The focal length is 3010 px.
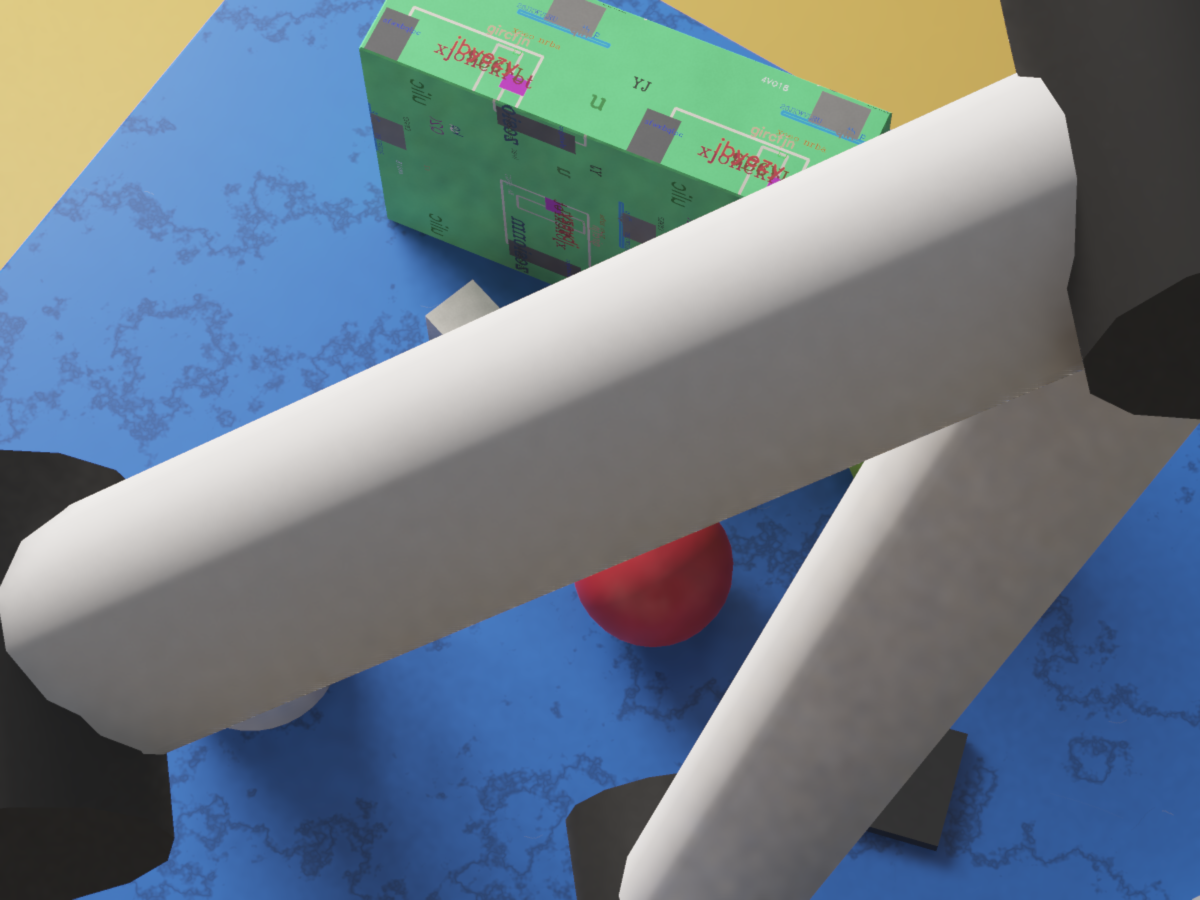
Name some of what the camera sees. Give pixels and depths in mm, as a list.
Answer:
- box (578, 127): 1203 mm

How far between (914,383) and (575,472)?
6.9 cm

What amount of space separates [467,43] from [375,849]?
1.088 ft

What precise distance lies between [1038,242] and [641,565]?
2.184ft

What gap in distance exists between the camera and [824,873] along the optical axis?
3.036 ft

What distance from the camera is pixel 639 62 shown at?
3.984ft

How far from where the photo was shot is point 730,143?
1.199 meters

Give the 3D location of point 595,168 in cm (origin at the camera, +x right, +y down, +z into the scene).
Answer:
(-0.2, -11.4, 122.2)

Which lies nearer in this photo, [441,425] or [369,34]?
[441,425]

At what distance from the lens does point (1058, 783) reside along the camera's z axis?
49.06 inches

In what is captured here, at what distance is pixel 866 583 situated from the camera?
0.736 metres

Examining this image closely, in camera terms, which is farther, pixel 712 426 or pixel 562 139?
pixel 562 139

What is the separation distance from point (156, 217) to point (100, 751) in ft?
2.442

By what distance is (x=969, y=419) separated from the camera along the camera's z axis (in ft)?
2.144

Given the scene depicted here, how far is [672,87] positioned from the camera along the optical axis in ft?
3.968

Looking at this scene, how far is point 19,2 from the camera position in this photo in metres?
2.322

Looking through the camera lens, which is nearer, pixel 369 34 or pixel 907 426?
pixel 907 426

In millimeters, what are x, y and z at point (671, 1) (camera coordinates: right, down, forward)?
(55, -344, 2314)
